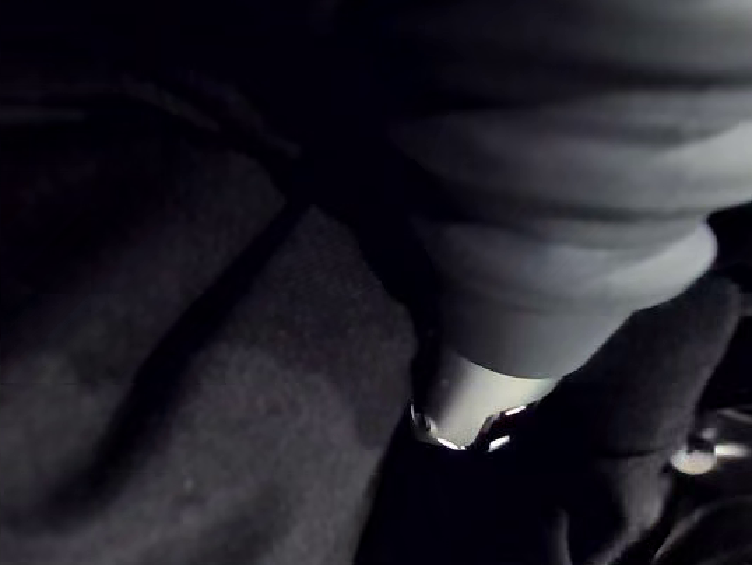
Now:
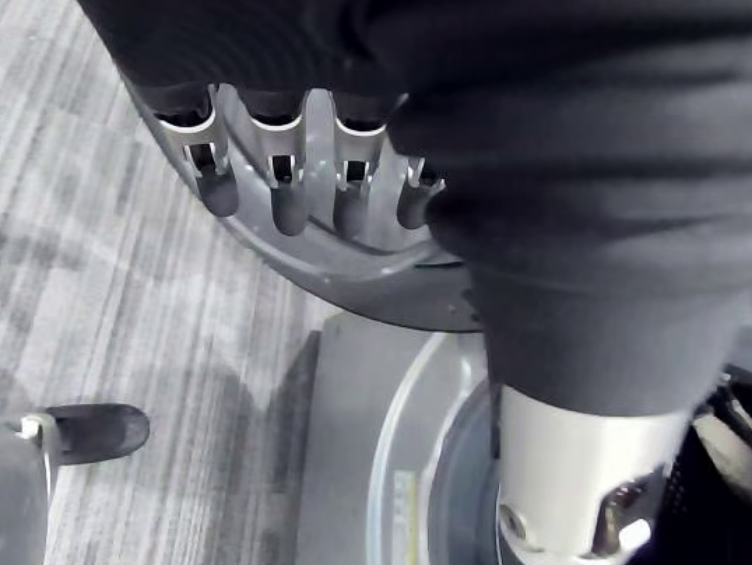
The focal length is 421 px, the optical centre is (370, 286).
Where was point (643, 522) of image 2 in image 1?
moved
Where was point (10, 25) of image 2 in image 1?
out of view
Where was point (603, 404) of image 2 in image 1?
on the gripper
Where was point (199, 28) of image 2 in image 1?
on the gripper
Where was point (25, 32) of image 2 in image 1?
out of view
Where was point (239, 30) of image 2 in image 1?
on the gripper
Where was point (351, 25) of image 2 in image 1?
on the gripper
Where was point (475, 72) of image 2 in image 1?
on the gripper
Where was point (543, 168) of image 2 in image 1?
on the gripper
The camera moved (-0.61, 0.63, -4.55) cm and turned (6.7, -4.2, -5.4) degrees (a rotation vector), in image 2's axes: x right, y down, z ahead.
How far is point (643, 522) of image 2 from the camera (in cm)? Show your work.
Match in image 1: it moved, so can't triangulate
Depth ≈ 10.0 cm
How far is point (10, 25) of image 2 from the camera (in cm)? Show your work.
Match in image 1: out of view, so can't triangulate
Depth ≈ 58.5 cm
